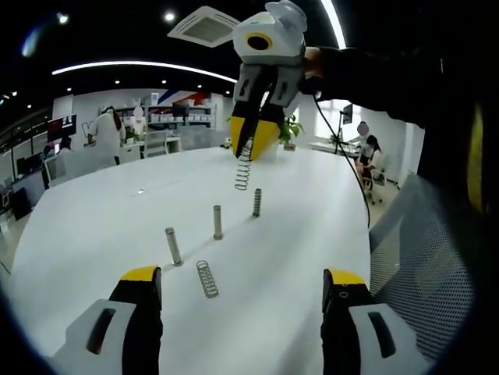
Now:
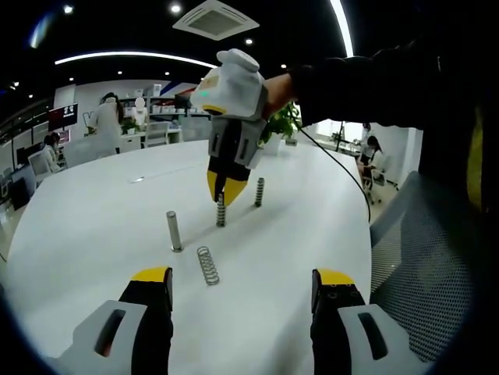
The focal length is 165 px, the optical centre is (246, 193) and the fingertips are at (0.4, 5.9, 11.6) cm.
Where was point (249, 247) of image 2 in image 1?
[248, 258]
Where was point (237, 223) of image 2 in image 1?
[235, 234]
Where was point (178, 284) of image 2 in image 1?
[178, 297]
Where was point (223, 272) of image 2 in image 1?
[222, 284]
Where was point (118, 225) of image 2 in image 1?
[119, 240]
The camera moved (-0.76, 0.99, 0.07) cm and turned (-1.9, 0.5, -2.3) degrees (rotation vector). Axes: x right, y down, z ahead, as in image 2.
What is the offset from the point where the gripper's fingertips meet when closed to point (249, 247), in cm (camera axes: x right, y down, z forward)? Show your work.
Same point in image 1: (248, 258)
Lens distortion: small
With the camera's turn undone = (248, 258) rotated by (1.9, -0.5, 2.3) degrees = (244, 252)
Parallax in x = 244 - 249 = -5 px, too small to triangulate
Depth ≈ 22.6 cm
Right of the camera ≈ 0.5 cm
Down from the camera ≈ 7.6 cm
Offset = (right, down, depth) - fingertips = (0.5, 7.6, 22.6) - (0.4, 5.9, 11.6) = (0.1, 1.7, 11.0) cm
Between the fingers? no
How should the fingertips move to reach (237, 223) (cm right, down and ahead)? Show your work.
Same point in image 1: (235, 234)
Lens distortion: small
With the camera's turn undone = (235, 234) rotated by (1.9, -0.5, 2.3) degrees = (232, 228)
Parallax in x = 232 - 237 = -5 px, too small to triangulate
Depth ≈ 28.0 cm
Right of the camera = (x - centre x) × depth / focal length = (237 - 246) × 28.0 / 165 = -1.5 cm
Down from the camera = (y - centre y) × depth / focal length = (223 - 193) × 28.0 / 165 = 5.1 cm
Offset = (right, down, depth) - fingertips = (-1.5, 5.1, 28.0) - (0.4, 5.9, 11.6) = (-1.9, -0.8, 16.4) cm
Between the fingers? no
